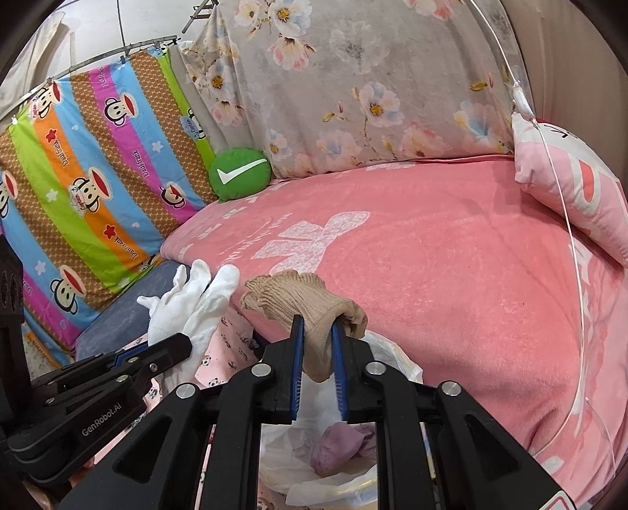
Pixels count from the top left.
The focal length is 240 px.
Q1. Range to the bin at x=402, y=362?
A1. approx. 26.3 centimetres

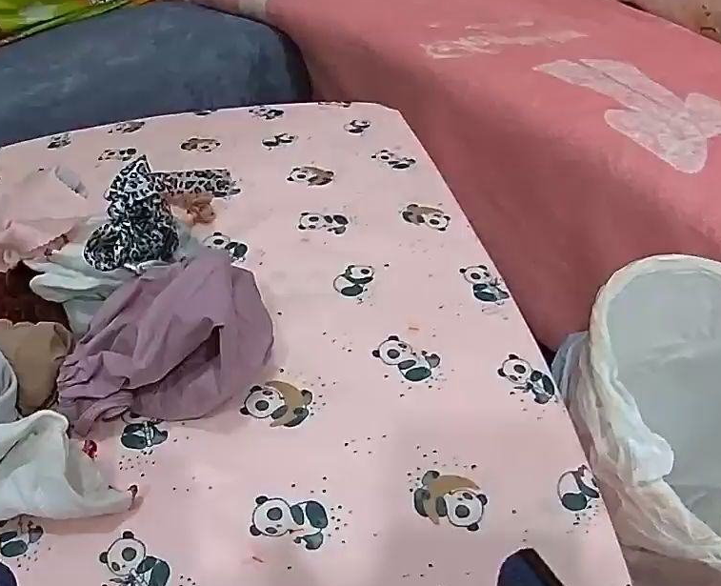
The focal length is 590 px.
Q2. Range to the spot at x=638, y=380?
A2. approx. 44.7 centimetres

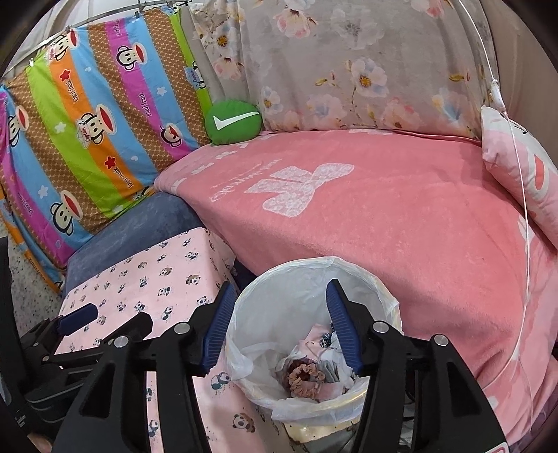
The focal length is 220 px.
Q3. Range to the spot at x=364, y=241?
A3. approx. 33.0 centimetres

